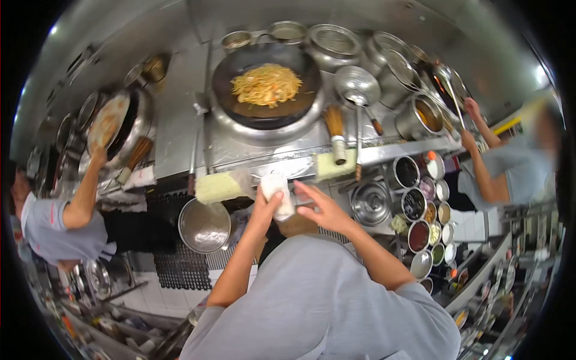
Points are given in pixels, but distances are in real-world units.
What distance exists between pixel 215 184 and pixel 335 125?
22.61 inches

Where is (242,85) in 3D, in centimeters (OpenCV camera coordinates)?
(-20.4, -40.5, 69.1)

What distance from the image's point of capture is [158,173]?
27.83 inches

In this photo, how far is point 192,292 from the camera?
52.57 inches

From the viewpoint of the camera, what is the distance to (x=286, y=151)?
2.711 ft

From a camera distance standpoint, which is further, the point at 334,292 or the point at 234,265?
the point at 234,265

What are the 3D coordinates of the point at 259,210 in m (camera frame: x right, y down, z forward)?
(-0.071, 0.070, 0.414)

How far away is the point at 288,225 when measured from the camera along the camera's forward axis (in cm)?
145.4

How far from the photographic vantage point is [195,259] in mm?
1410

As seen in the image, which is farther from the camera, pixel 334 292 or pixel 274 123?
pixel 274 123

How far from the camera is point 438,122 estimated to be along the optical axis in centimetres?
72.0

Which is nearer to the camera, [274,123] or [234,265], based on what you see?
[234,265]

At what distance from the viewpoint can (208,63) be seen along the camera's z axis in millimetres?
857

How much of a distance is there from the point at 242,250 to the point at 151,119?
99.4cm

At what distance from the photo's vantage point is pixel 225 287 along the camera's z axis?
37.3 centimetres

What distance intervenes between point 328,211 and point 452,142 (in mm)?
1113

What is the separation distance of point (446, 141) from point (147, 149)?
176.9cm

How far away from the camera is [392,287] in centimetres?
32.9

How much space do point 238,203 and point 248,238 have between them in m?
0.63

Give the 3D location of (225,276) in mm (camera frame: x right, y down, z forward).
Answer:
(-158, 233, 384)

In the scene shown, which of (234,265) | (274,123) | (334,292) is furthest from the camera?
(274,123)

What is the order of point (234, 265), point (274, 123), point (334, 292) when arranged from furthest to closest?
point (274, 123), point (234, 265), point (334, 292)

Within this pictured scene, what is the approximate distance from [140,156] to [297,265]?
0.94 m
